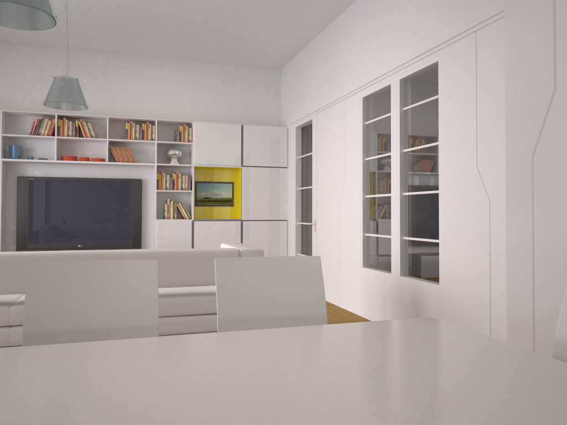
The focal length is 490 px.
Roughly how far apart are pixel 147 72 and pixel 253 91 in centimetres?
168

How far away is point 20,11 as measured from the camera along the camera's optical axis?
3.02m

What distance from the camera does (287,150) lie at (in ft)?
25.4

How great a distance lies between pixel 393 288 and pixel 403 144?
1368 millimetres

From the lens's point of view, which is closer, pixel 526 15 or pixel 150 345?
pixel 150 345

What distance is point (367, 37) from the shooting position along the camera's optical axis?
5232mm

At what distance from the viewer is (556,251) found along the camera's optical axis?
272 cm

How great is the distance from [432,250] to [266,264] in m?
2.43

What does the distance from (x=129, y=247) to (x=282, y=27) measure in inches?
149

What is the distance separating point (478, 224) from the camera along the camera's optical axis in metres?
3.56

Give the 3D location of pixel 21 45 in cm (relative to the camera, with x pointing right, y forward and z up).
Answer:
(-372, 697, 223)

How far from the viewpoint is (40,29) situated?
3.06 m

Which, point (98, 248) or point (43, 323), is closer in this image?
point (43, 323)

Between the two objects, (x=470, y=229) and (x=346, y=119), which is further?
(x=346, y=119)

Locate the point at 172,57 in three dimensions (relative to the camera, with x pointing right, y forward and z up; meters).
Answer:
(-1.70, 7.53, 2.22)

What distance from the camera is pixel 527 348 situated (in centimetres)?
290

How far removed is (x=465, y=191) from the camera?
3.69 metres

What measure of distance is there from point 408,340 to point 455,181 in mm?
2537

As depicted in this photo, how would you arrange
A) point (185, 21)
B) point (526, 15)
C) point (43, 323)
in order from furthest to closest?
point (185, 21) → point (526, 15) → point (43, 323)

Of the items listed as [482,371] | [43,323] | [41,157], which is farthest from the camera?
[41,157]

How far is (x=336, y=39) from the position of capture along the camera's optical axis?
601 centimetres

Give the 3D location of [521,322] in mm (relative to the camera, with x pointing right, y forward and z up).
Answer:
(1431, 2947, -725)

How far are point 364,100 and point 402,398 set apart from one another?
4591 mm
